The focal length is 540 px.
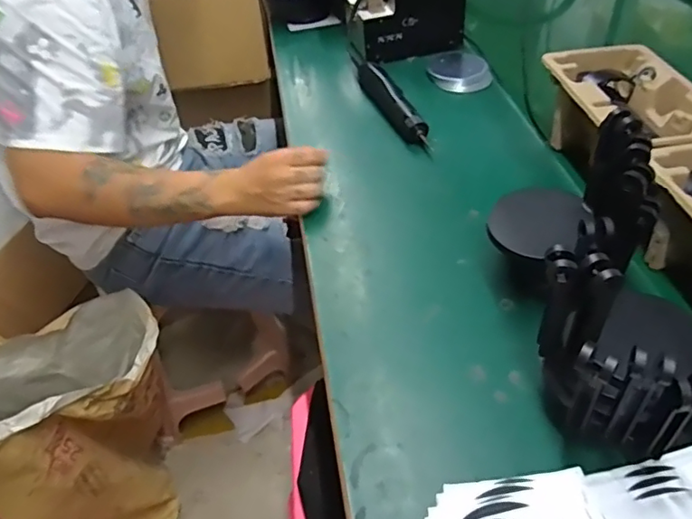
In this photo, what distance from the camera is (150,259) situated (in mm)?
866

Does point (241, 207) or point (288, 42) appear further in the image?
point (288, 42)

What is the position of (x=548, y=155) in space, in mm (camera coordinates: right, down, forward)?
(274, -140, 727)

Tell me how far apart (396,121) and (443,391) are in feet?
1.386

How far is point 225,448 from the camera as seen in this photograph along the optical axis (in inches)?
48.33

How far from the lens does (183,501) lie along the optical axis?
115.5cm

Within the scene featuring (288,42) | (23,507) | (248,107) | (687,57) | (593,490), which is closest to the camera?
(593,490)

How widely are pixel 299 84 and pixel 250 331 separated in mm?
712

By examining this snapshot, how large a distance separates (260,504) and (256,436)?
0.507 ft

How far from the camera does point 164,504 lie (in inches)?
41.79

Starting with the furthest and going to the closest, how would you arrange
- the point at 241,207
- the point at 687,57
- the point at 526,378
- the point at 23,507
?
the point at 687,57, the point at 23,507, the point at 241,207, the point at 526,378

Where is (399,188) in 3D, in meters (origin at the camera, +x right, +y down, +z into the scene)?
(0.069, -0.092, 0.701)

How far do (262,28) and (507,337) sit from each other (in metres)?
0.881

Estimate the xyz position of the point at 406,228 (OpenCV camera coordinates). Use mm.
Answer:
(73, -37, 652)

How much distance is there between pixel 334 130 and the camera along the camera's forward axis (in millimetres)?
812

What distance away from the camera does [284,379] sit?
130.0 centimetres

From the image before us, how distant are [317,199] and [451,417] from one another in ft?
1.014

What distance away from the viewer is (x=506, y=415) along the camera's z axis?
0.472m

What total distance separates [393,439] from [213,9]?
96.6 centimetres

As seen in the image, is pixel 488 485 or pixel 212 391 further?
pixel 212 391

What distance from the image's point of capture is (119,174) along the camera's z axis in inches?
25.58

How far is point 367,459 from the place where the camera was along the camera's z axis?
454mm

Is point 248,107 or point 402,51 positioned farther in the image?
point 248,107
